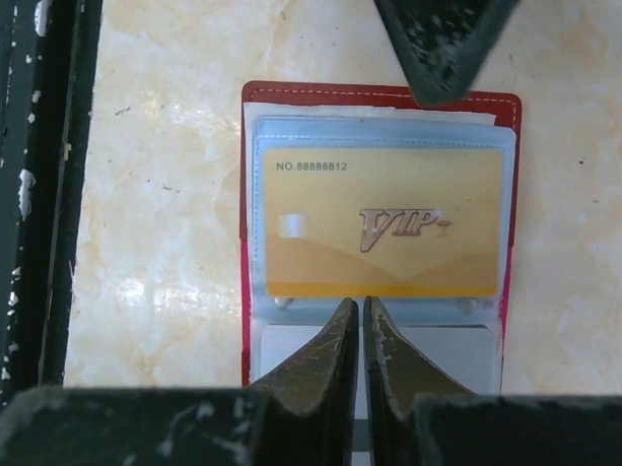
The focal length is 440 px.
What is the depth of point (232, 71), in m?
0.16
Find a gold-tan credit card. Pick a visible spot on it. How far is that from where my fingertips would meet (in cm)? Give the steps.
Where the fingertips would meet: at (361, 307), depth ≈ 14.9 cm
Gold-tan credit card: at (383, 215), depth ≈ 15.8 cm
Forward = object depth - fingertip depth = 15.8 - 14.9 = 0.9 cm
Right of the fingertips ≈ 0.8 cm
Down from the fingertips ≈ -3.2 cm
Distance = √(forward² + right² + down²) = √(0.9² + 0.8² + (-3.2)²) = 3.4 cm
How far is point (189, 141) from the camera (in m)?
0.16
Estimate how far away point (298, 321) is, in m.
0.16
